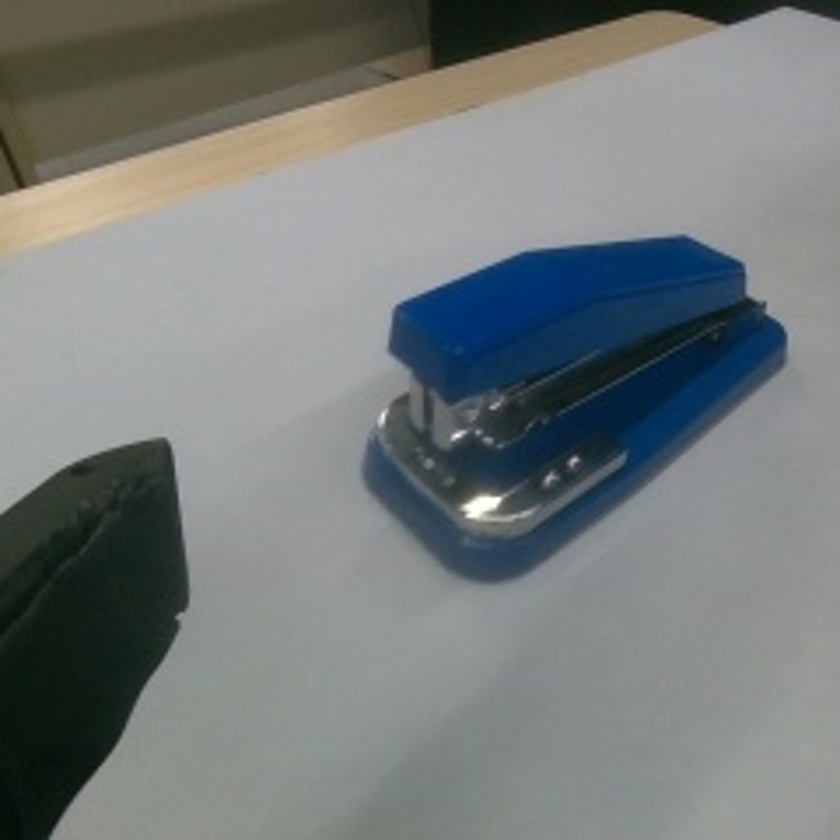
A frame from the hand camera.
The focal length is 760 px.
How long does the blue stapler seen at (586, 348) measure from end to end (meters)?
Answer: 0.115
